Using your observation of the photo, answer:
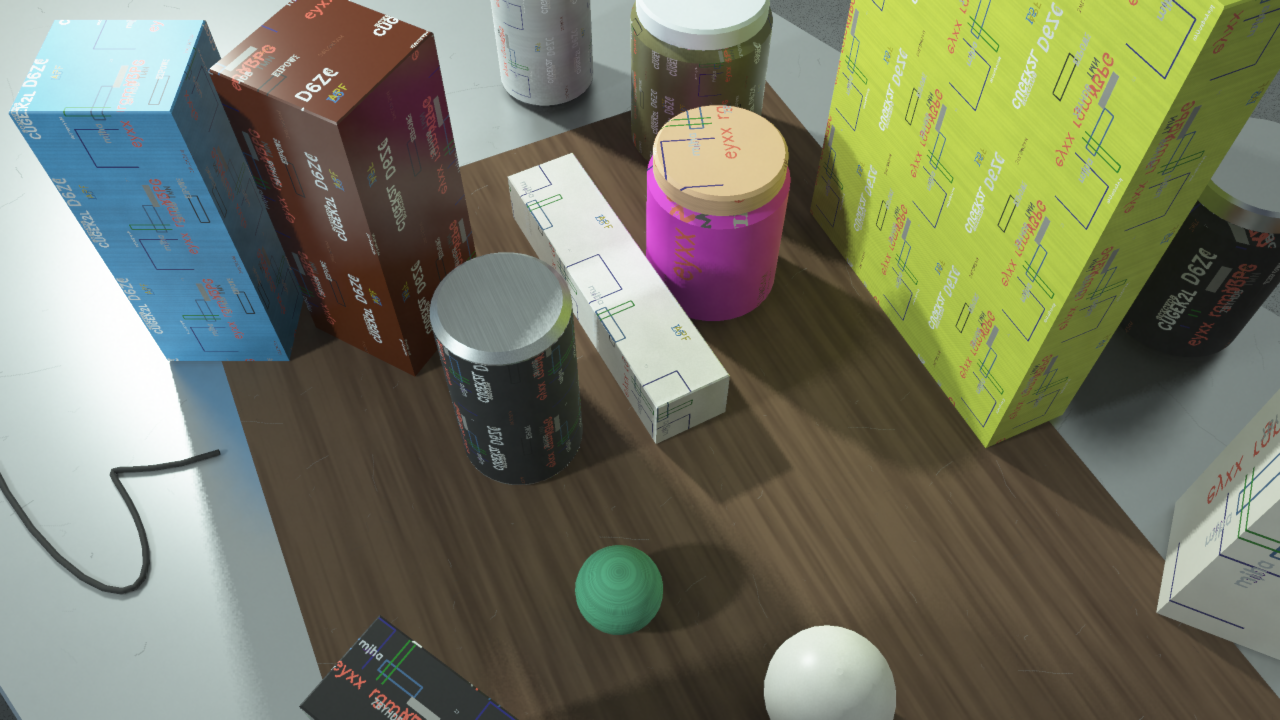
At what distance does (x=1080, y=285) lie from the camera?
18.36 inches

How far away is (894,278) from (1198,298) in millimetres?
161

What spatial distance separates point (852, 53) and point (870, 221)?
9.8 cm

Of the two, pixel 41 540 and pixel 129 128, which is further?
pixel 41 540

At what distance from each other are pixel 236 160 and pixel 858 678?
0.39 m

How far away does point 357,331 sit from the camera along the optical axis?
1.970 ft

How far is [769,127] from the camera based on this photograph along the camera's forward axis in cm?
57.3

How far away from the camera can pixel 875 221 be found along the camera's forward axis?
1.989 ft

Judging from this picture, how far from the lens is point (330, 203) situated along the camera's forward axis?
19.82 inches

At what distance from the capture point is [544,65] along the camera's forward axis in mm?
704

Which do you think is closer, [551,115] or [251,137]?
[251,137]

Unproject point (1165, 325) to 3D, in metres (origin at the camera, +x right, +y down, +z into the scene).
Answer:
(0.298, -0.020, 0.596)

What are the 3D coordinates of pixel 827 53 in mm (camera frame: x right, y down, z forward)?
(138, -226, 773)

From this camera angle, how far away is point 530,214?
633mm

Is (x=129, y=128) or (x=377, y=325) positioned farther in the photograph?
(x=377, y=325)

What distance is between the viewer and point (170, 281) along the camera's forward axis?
55.3 centimetres

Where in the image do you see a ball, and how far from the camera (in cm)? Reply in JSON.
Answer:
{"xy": [829, 678], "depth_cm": 44.9}

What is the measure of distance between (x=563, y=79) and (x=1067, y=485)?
41.3cm
